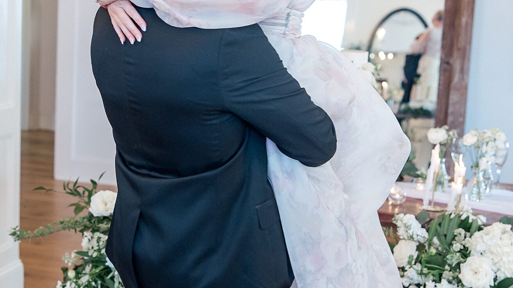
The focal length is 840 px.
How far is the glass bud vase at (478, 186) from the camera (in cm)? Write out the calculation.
Endpoints: (478, 166), (472, 201)
Actual size: about 14.4 cm
Apparent size = sqrt((478 - 472)^2 + (201 - 166)^2) = 36 px
Depth = focal length * actual size / apparent size = 840 * 14.4 / 36 = 336.0 cm
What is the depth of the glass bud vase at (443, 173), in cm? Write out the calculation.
Endpoints: (444, 158), (442, 191)
Actual size: about 13.5 cm
Apparent size = sqrt((444 - 442)^2 + (191 - 158)^2) = 33 px
Depth = focal length * actual size / apparent size = 840 * 13.5 / 33 = 343.6 cm
